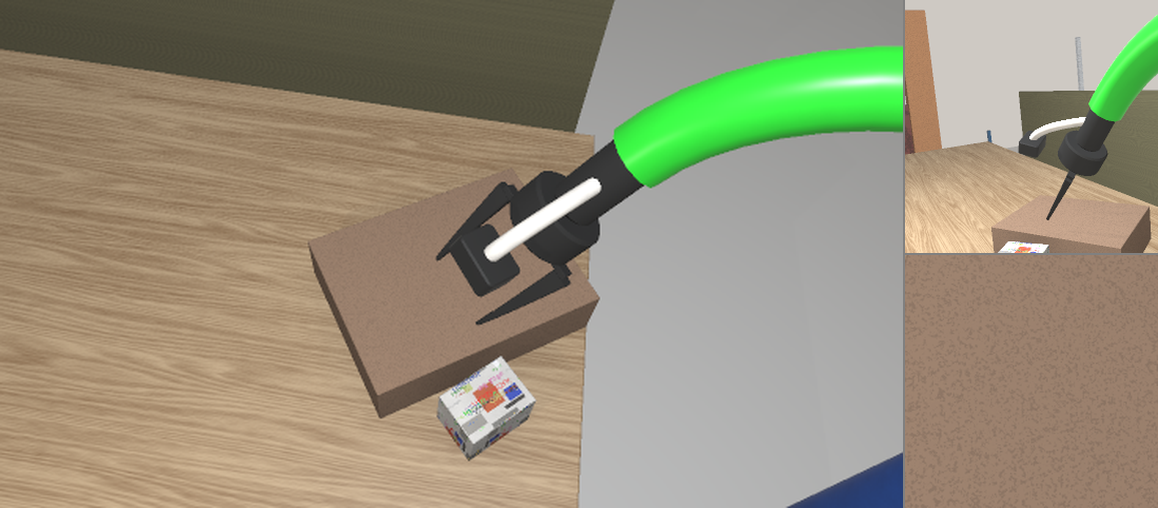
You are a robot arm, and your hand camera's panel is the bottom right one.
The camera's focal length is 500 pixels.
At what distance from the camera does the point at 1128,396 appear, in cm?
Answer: 16.3
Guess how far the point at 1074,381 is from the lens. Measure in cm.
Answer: 16.0
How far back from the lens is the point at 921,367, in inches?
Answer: 5.9
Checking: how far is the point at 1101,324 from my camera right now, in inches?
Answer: 6.6
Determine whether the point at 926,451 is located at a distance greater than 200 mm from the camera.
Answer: no
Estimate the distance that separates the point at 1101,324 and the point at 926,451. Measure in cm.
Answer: 7.0
